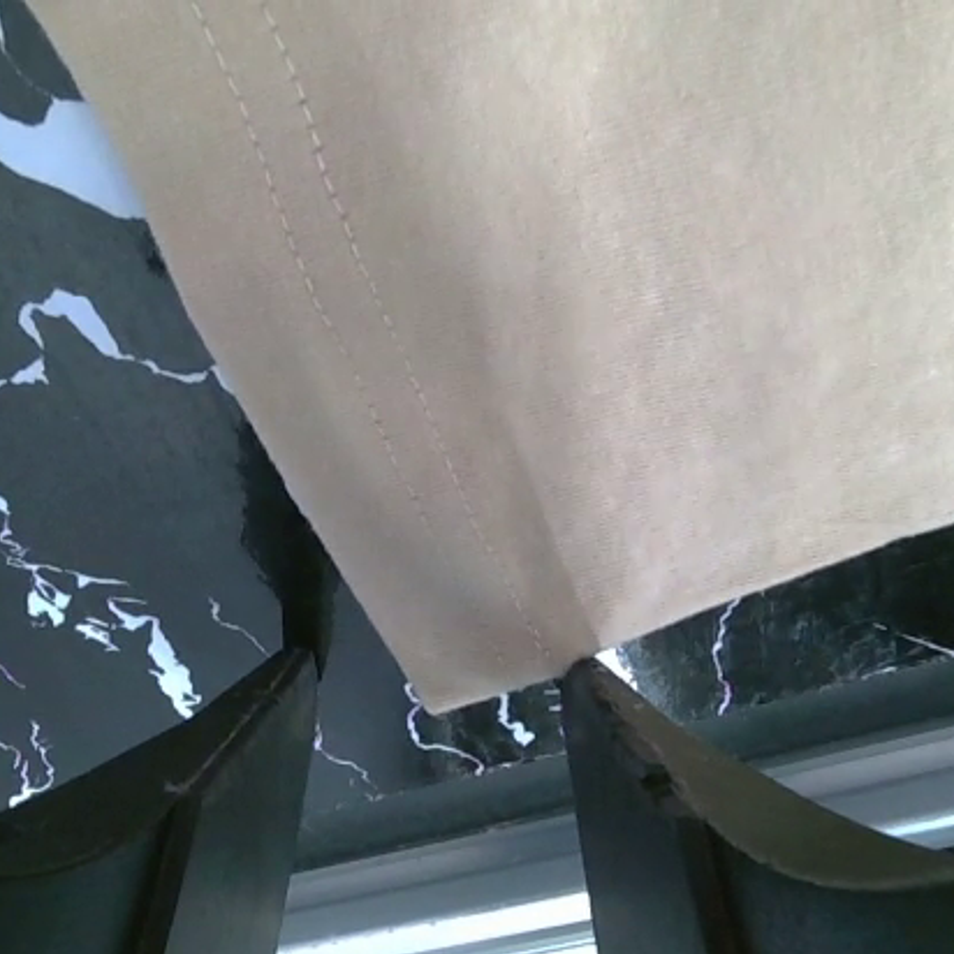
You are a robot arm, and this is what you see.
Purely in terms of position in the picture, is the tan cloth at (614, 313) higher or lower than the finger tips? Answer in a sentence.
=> The tan cloth at (614, 313) is higher in the picture.
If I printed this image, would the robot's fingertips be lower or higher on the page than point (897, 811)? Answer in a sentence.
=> In the image, the robot's fingertips appear higher than point (897, 811).
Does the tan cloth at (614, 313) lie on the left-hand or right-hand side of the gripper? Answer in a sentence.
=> With the gripper as reference, the tan cloth sits to the right.
